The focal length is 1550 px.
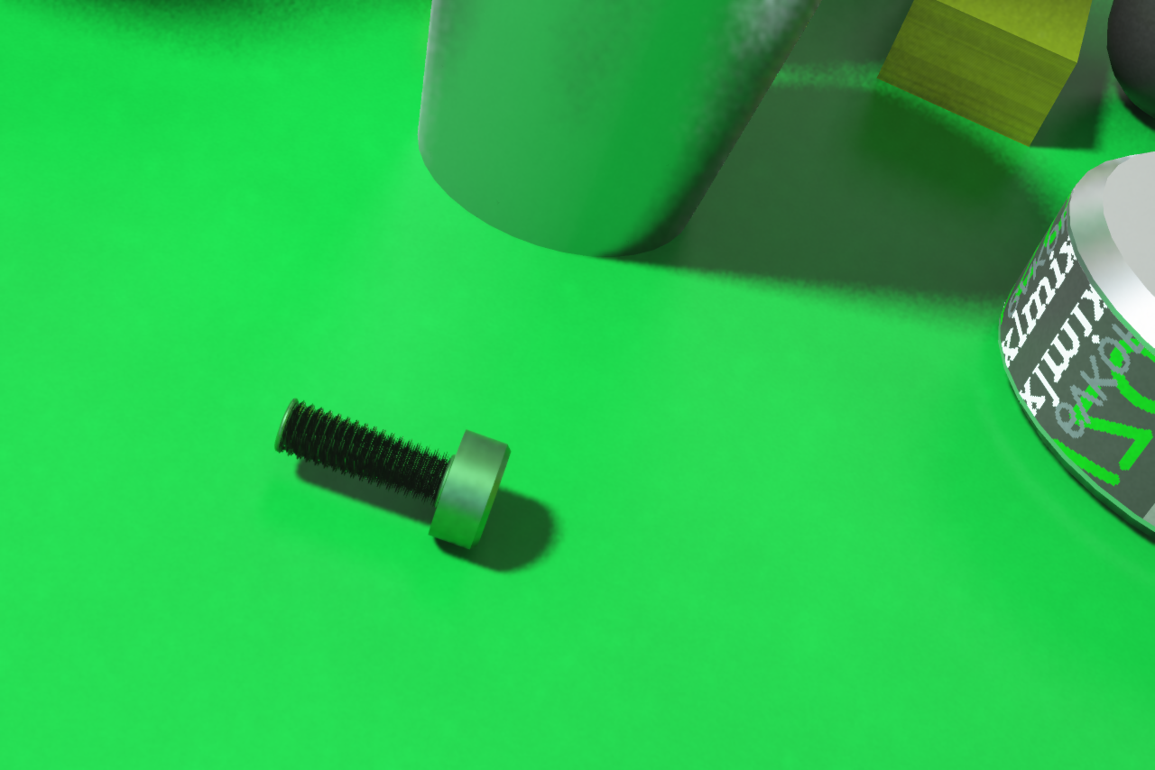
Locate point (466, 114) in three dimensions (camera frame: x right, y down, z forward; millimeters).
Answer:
(-18, -45, 259)

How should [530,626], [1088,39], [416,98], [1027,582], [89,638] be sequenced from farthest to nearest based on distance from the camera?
[1088,39]
[416,98]
[1027,582]
[530,626]
[89,638]

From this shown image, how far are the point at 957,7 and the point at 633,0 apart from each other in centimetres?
13.4

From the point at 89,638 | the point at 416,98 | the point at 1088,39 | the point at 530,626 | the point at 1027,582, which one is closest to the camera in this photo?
the point at 89,638

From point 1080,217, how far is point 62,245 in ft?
0.545

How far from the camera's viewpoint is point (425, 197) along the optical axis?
0.270m

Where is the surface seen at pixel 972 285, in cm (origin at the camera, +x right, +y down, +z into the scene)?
(7.6, -1.9, 30.0)

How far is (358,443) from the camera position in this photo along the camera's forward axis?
0.207 m

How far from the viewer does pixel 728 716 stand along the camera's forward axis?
0.205 metres

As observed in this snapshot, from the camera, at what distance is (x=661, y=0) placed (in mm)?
230

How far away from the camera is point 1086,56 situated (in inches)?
15.62

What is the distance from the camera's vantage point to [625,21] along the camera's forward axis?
0.766 ft

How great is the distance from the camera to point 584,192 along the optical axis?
0.851ft

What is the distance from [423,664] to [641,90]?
99 mm

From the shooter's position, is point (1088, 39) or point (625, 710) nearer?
point (625, 710)

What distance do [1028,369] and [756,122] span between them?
86 mm

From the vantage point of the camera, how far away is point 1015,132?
1.146 feet

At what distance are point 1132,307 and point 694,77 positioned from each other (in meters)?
0.079

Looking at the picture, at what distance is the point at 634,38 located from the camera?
0.236m

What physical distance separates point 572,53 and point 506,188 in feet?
0.102

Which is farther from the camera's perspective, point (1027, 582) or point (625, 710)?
point (1027, 582)

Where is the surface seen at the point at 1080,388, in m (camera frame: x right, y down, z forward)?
(0.083, 0.001, 0.256)

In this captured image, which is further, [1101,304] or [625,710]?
[1101,304]
